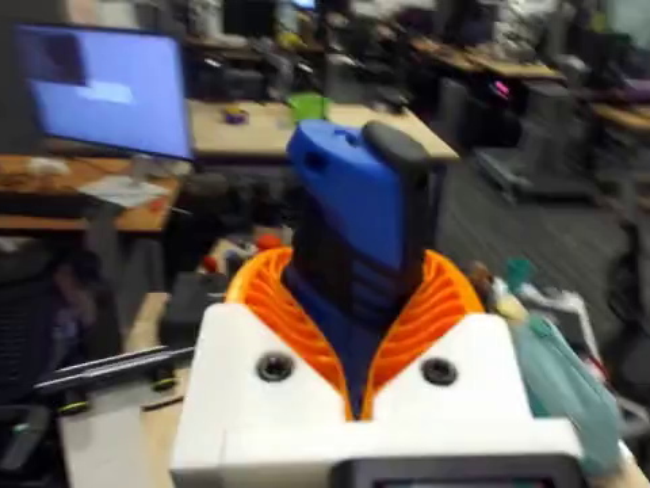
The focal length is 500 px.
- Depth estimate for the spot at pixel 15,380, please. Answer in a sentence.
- The photo places the spot at pixel 15,380 at a depth of 0.81 m.
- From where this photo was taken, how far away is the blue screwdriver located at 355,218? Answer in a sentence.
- Measured from the camera, the blue screwdriver located at 355,218 is 0.16 m away.
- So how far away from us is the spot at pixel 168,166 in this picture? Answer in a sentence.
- The spot at pixel 168,166 appears at a camera distance of 2.04 m.
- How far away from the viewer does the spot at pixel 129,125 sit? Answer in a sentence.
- Looking through the camera, the spot at pixel 129,125 is about 1.64 m away.
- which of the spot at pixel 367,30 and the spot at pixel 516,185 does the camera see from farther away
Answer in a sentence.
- Of the spot at pixel 367,30 and the spot at pixel 516,185, the more remote from the camera is the spot at pixel 367,30.
